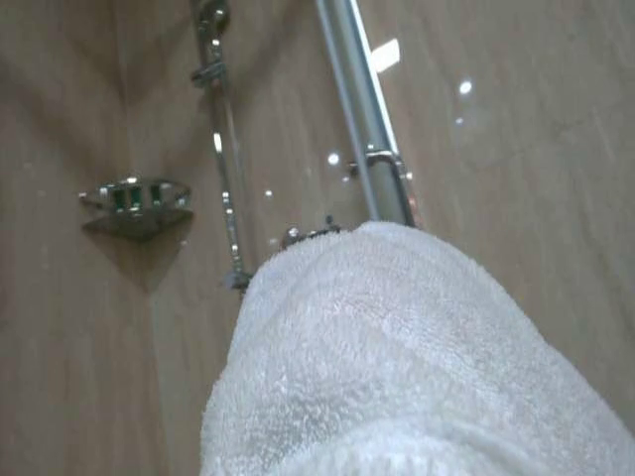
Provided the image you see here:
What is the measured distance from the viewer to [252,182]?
3.303ft

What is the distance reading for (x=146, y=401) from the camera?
3.180 feet

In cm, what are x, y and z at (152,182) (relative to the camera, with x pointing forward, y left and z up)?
(97.8, 51.3, 13.4)

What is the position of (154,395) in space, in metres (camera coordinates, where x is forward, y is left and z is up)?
(0.998, 0.519, -0.359)

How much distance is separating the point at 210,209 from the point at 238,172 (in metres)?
0.13

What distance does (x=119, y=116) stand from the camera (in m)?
1.17

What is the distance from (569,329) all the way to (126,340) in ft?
3.79

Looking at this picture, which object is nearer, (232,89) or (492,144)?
(492,144)

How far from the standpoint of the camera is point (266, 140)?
1.01 metres

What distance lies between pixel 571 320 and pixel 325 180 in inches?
25.00

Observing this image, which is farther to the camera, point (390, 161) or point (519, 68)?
point (519, 68)

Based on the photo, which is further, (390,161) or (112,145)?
(112,145)

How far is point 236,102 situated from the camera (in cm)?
106.0

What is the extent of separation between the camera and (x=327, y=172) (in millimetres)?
930

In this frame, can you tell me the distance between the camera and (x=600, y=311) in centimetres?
69.0

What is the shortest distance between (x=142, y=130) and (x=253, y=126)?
46.0cm

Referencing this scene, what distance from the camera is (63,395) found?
774mm
